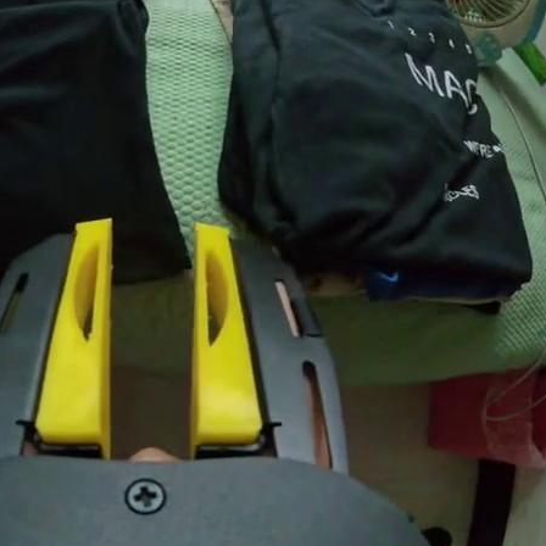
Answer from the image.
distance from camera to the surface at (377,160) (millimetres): 191
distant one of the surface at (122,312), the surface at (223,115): surface at (223,115)
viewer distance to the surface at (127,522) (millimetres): 41
